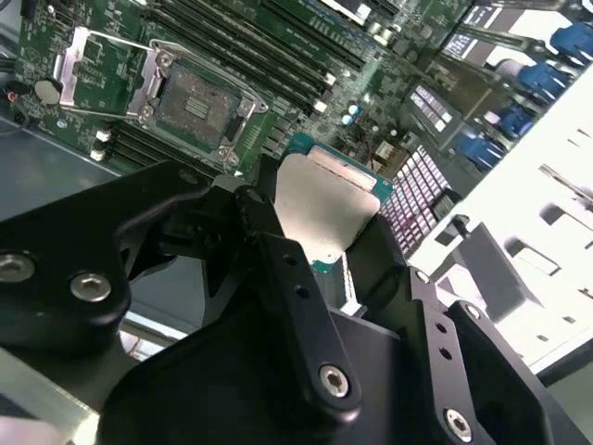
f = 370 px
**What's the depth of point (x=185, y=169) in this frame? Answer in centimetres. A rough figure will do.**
Point (x=185, y=169) sits about 11 centimetres away.

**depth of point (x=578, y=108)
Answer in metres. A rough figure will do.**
Looks like 0.15 metres.

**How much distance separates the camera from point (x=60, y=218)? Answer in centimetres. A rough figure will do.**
Point (x=60, y=218) sits about 7 centimetres away.

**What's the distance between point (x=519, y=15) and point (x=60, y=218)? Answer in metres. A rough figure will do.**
Around 0.32 metres, point to point.

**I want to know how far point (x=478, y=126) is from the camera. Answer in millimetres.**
Around 195 millimetres.

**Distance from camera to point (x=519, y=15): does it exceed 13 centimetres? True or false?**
true

